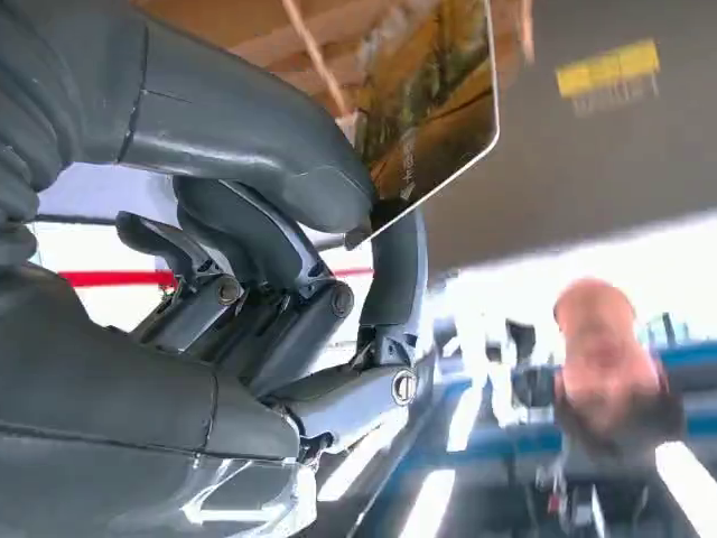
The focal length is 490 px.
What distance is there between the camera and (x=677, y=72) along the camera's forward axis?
358 millimetres

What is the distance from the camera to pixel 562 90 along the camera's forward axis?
387 millimetres

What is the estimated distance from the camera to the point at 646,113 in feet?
1.173

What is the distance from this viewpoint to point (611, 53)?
38.1 cm

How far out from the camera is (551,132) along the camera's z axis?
381 millimetres

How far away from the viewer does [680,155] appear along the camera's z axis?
0.341 metres

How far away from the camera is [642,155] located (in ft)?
1.151

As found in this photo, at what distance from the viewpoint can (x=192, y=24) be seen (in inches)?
10.01

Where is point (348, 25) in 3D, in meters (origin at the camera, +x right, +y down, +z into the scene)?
(-0.004, -0.117, 0.232)

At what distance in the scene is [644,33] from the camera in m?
0.375

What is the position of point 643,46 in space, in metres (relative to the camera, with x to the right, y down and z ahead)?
(0.224, -0.175, 0.373)
